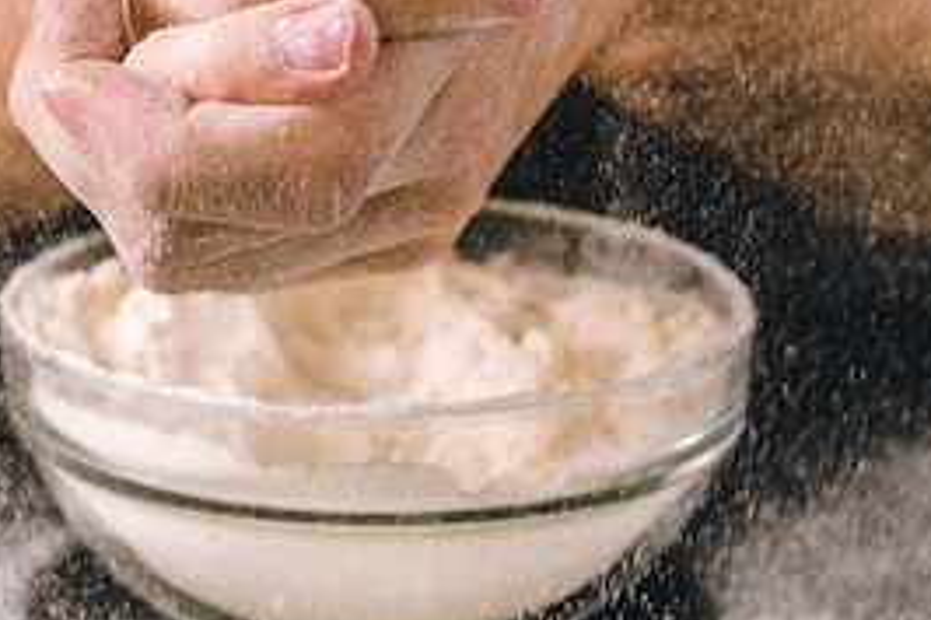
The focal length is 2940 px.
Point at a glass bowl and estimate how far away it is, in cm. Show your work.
Position in the image: (386, 471)
Edges: (50, 492), (736, 436)
Span in the image = sqrt((736 - 50)^2 + (492 - 436)^2) = 688 px
Physical span ≈ 13.0 cm
Depth = focal length * physical span / span in the image = 2940 * 13.0 / 688 = 55.6 cm
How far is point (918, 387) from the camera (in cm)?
77.8
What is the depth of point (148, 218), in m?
0.536
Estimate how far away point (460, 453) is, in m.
0.549
